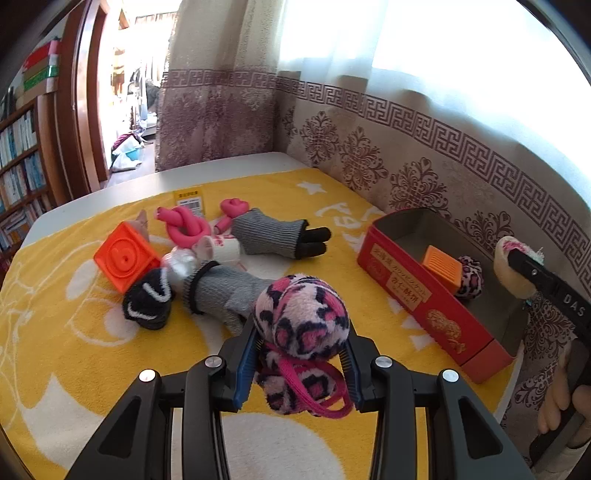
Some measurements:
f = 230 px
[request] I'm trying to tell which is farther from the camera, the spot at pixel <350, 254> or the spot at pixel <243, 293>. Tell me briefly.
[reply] It's the spot at pixel <350, 254>.
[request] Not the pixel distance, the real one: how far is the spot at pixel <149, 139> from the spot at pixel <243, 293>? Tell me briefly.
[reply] Close to 4026mm.
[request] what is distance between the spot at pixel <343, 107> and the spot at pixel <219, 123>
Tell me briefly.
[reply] Roughly 347mm.
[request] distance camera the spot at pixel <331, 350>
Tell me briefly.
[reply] 84mm or so.
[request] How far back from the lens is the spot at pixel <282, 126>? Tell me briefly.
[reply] The depth is 628mm.
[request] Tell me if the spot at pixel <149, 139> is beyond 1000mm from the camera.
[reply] Yes.
